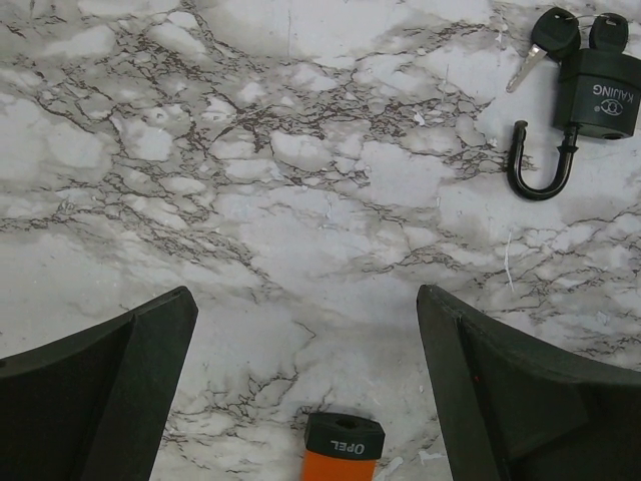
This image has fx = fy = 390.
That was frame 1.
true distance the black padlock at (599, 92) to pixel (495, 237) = 11.3 centimeters.
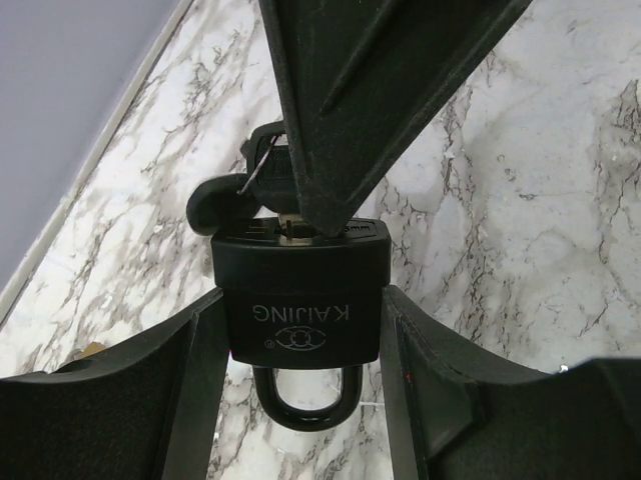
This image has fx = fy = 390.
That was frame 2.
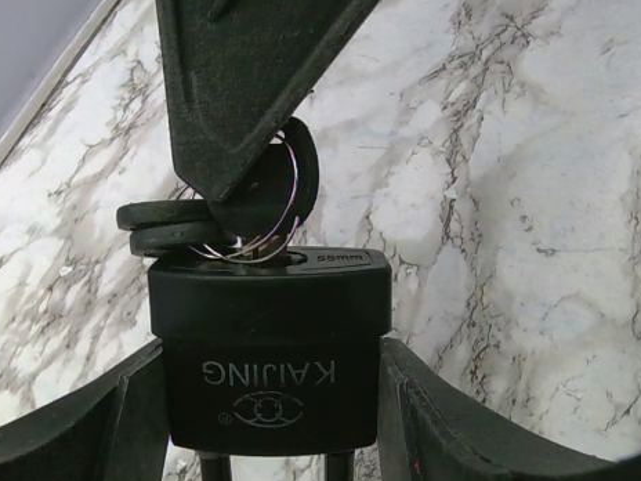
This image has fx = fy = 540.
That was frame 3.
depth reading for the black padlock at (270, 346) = 12.0 centimeters.
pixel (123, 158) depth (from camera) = 43.8 centimeters.
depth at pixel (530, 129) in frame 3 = 33.9 centimeters.
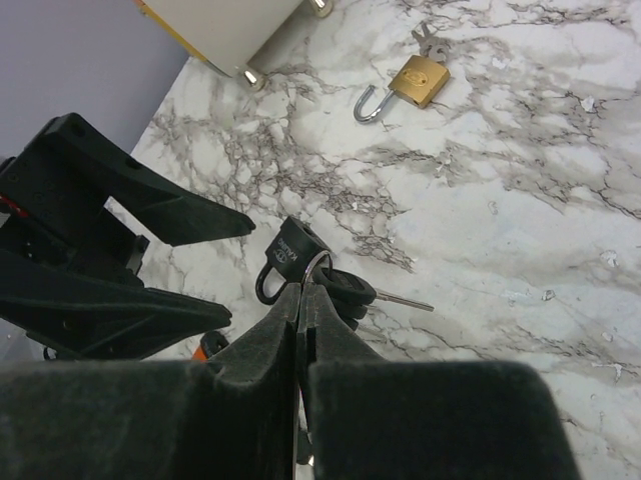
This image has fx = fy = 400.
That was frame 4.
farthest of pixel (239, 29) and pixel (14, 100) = Pixel (14, 100).
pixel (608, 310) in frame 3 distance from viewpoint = 27.3 centimeters.
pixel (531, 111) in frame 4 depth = 32.0 centimeters.
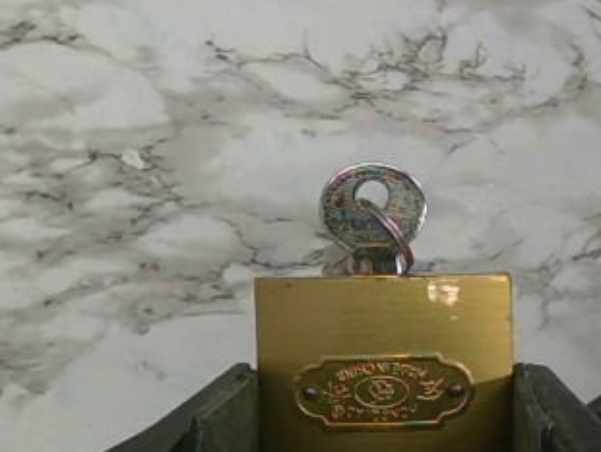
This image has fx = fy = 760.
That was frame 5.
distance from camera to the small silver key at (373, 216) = 14.4 centimeters.
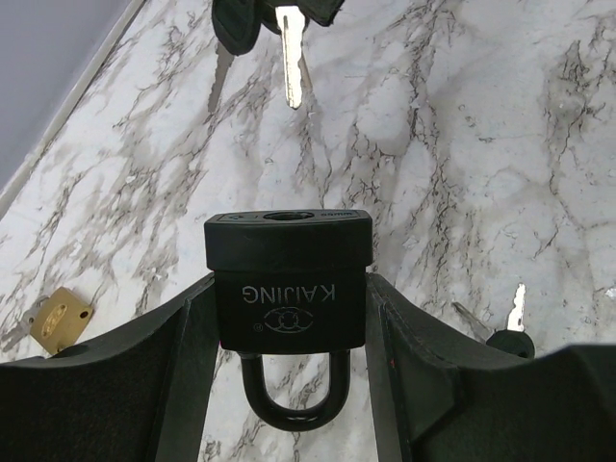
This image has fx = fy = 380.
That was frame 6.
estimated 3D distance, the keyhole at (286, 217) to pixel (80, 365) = 8.2 centimeters.
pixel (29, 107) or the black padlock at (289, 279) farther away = Pixel (29, 107).
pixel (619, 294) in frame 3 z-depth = 27.6 centimeters.
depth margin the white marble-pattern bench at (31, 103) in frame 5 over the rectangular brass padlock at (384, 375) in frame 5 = 24.2 centimeters.
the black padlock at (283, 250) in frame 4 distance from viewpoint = 38.4 centimeters.
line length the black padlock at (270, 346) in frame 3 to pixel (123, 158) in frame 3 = 36.2 centimeters.
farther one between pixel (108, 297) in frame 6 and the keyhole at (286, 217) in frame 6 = Pixel (108, 297) in frame 6.
